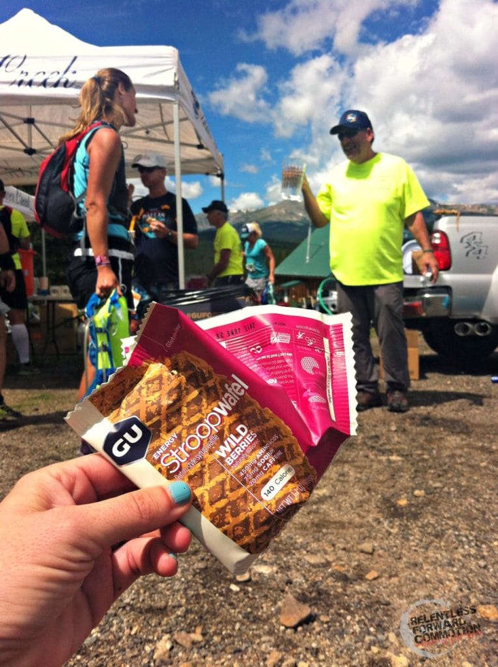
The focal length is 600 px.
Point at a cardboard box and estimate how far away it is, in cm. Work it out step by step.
Pixel: (411, 355)
Edge pixels: (383, 379), (418, 332)
Span in pixels = √((418 - 383)² + (379 - 332)²) = 59 px
Physical span ≈ 43.3 cm
Depth = focal length × physical span / span in pixels = 600 × 43.3 / 59 = 440.3 cm
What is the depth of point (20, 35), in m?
4.197
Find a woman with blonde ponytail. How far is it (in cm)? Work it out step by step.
Pixel: (103, 191)
Edge pixels: (81, 393), (108, 68)
Span in pixels = √((108 - 81)² + (393 - 68)²) = 326 px
Physical span ≈ 130.9 cm
Depth = focal length × physical span / span in pixels = 600 × 130.9 / 326 = 240.9 cm
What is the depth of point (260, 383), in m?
1.219
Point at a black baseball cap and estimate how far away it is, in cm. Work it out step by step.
Pixel: (352, 121)
Edge pixels: (331, 129), (368, 118)
Span in pixels = √((368 - 331)² + (129 - 118)²) = 39 px
Physical span ≈ 22.7 cm
Depth = focal length × physical span / span in pixels = 600 × 22.7 / 39 = 349.2 cm
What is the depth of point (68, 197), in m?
2.376
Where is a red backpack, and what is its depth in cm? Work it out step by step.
Pixel: (60, 189)
Edge pixels: (52, 235), (72, 137)
Span in pixels = √((72 - 52)² + (235 - 137)²) = 100 px
Physical span ≈ 40.2 cm
Depth = focal length × physical span / span in pixels = 600 × 40.2 / 100 = 241.2 cm
